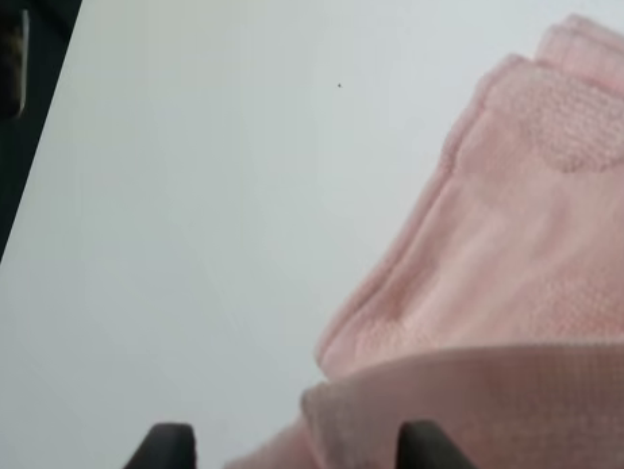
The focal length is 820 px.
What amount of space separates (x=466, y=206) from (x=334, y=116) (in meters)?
0.064

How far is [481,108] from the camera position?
22.1 cm

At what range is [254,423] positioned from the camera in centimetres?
28.4

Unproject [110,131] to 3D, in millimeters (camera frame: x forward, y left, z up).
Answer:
(370, 92, 47)

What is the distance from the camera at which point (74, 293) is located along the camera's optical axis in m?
0.385

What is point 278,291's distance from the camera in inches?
11.03

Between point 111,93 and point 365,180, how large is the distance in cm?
16.6

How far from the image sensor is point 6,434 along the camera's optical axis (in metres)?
0.433

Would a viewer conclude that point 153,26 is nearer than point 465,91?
No

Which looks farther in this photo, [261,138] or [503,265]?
[261,138]

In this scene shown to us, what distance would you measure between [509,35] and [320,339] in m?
0.107

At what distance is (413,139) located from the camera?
240mm

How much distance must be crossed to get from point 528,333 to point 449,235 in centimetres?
3.7

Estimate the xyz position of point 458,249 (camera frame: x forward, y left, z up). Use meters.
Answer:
(0.222, -0.039, -0.004)

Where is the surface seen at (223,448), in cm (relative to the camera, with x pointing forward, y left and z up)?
(29.5, 3.2, -7.7)

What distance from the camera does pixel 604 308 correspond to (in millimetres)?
189

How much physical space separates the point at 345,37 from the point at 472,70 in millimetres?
53

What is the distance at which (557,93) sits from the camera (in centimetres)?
20.3

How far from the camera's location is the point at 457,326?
218 millimetres

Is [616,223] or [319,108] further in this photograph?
[319,108]

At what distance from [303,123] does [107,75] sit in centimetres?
13.8
